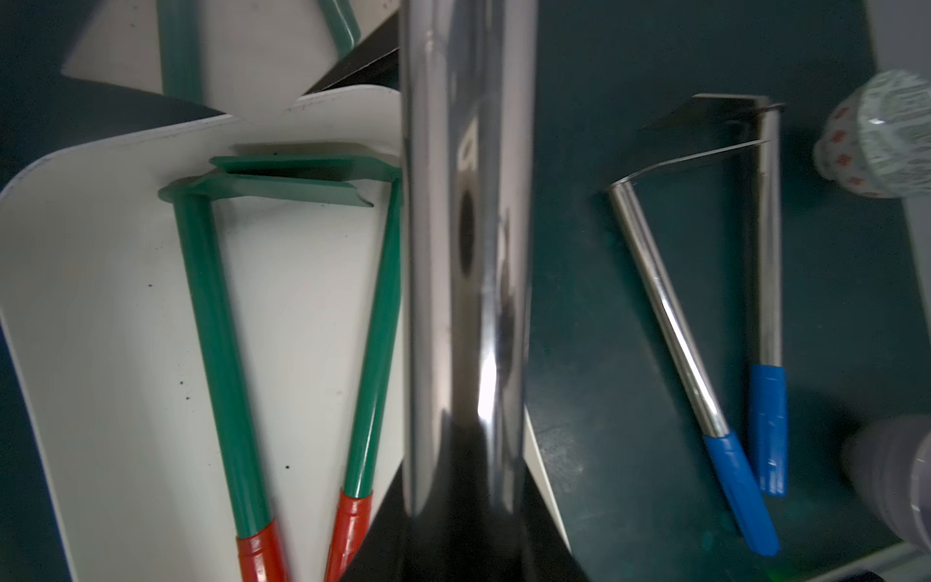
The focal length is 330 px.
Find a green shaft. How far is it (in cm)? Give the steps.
Pixel: (192, 204)
Edges: (190, 194), (255, 533)
Span in pixels = √((255 - 190)² + (533 - 194)²) = 345 px
Actual span ≈ 22.6 cm
Depth = focal length · actual span / span in pixels = 330 · 22.6 / 345 = 21.6 cm
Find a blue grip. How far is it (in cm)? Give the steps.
Pixel: (735, 476)
Edges: (720, 438), (768, 555)
Span in pixels = √((768 - 720)² + (555 - 438)²) = 126 px
Actual span ≈ 10.8 cm
Depth = focal length · actual span / span in pixels = 330 · 10.8 / 126 = 28.3 cm
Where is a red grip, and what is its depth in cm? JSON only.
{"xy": [266, 542], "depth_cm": 22.8}
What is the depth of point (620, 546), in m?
0.292
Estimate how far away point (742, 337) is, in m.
0.326
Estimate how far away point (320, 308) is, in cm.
25.8
